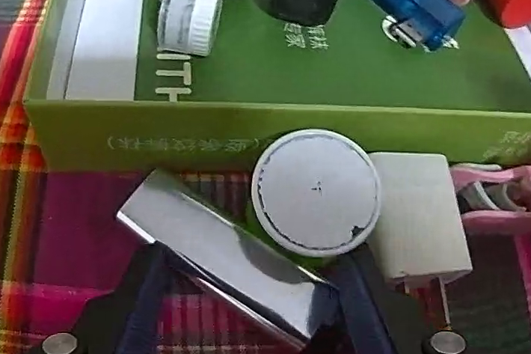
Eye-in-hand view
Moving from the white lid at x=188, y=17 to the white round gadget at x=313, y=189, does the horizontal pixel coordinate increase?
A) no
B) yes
B
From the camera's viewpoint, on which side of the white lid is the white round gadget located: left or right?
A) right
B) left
A
